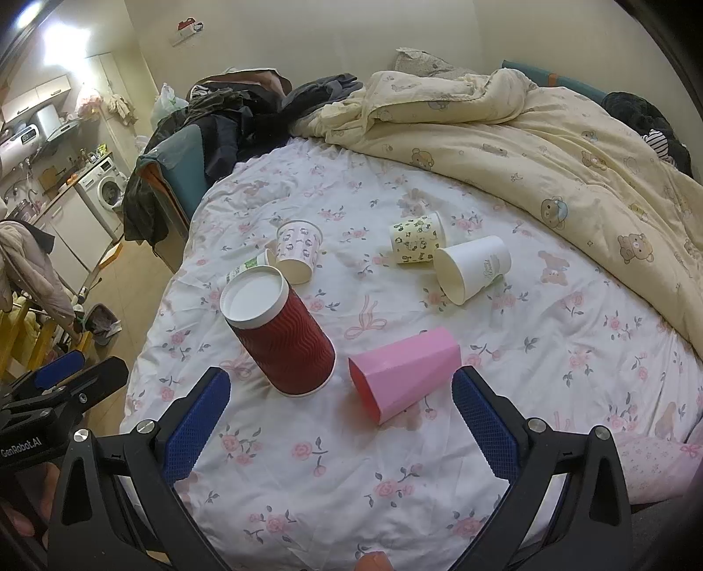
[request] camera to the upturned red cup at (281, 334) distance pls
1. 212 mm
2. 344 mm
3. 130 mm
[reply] 1
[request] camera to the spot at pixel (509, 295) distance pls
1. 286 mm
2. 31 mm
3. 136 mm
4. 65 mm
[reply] 1
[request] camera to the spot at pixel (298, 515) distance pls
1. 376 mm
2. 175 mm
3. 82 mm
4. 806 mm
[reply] 2
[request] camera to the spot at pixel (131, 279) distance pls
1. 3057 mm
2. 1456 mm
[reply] 2
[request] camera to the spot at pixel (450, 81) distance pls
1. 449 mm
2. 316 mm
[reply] 1
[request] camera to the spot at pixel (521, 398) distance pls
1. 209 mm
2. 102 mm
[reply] 1
